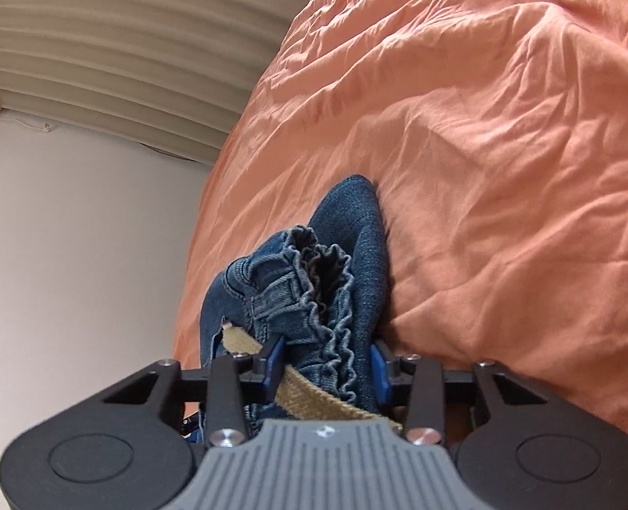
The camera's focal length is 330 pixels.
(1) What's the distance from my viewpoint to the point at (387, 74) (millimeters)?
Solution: 196 millimeters
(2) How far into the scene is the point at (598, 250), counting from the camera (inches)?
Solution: 2.7 inches
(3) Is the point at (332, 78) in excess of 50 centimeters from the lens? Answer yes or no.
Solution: no
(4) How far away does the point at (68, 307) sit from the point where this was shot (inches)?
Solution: 47.4 inches
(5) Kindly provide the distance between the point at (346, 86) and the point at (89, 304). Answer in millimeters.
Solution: 1509 millimeters
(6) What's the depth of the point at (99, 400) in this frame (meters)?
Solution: 0.062 meters
